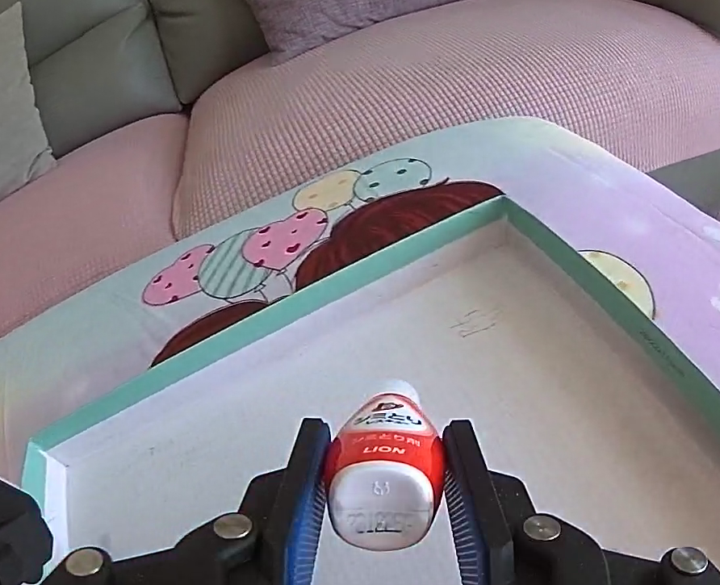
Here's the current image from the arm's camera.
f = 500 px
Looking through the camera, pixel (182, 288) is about 0.328 meters away.
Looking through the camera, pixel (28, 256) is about 0.488 meters away.
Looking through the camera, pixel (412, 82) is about 0.490 meters away.
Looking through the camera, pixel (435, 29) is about 0.616 meters away.
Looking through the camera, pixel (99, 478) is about 0.226 meters away.
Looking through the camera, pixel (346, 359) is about 0.235 meters away.
